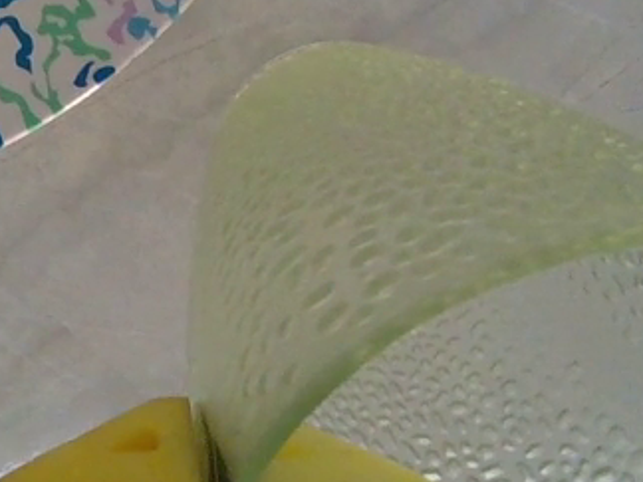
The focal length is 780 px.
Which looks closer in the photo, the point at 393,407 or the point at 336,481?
the point at 336,481

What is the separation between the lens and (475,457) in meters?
0.139

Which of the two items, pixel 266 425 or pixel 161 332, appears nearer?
pixel 266 425

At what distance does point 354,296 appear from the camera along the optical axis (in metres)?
0.077

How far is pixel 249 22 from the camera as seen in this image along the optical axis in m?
0.176

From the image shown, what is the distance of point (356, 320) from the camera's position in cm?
7.4

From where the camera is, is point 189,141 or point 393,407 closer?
point 393,407

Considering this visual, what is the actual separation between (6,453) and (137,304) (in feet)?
0.172

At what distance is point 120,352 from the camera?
0.643 feet

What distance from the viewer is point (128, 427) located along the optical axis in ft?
0.274

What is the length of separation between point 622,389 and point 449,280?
0.242ft

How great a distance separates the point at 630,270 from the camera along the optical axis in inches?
5.05

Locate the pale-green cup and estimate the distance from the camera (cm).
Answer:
(507,332), 13.8 cm

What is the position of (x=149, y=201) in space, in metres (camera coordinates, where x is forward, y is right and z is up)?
(0.184, -0.041, 0.009)

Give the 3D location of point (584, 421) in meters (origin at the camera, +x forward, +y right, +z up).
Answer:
(0.136, 0.041, -0.028)

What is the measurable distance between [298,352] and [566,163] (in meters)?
0.036

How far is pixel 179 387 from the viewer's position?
8.04 inches

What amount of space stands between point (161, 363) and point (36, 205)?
5.3 centimetres
